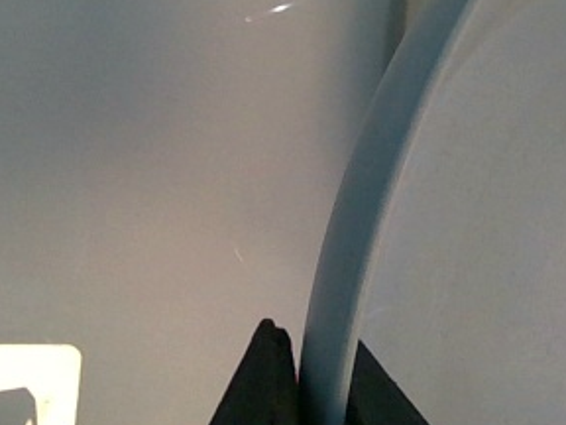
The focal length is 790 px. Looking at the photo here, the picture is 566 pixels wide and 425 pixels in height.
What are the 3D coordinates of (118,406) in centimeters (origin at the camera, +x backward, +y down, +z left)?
(-40.3, 9.9, 8.5)

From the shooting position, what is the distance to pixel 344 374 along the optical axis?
3.41 inches

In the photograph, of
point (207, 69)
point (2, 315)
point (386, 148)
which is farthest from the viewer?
point (207, 69)

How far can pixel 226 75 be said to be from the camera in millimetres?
438

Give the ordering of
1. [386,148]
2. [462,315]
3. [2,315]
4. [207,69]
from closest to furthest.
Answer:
[386,148] < [462,315] < [2,315] < [207,69]

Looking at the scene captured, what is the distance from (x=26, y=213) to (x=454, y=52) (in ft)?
1.056

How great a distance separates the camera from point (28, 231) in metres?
0.376

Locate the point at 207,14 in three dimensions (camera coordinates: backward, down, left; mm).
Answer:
(-431, -110, 42)

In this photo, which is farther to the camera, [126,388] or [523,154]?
[126,388]

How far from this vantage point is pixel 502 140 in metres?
0.129

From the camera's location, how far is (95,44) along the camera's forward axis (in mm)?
396

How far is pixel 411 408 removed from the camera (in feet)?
0.274

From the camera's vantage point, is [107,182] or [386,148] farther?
[107,182]

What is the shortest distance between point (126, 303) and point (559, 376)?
29.2cm

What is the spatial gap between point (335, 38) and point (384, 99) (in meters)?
0.399

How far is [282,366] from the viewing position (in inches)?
3.43

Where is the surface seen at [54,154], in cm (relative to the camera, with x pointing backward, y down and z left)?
(-38.4, -2.9, 11.4)

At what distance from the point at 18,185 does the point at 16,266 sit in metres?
0.039

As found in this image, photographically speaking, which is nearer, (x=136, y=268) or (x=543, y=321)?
(x=543, y=321)

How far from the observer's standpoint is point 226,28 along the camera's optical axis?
17.26 inches

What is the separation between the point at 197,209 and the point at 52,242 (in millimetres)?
83

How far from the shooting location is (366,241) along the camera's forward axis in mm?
86

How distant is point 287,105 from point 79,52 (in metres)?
0.128
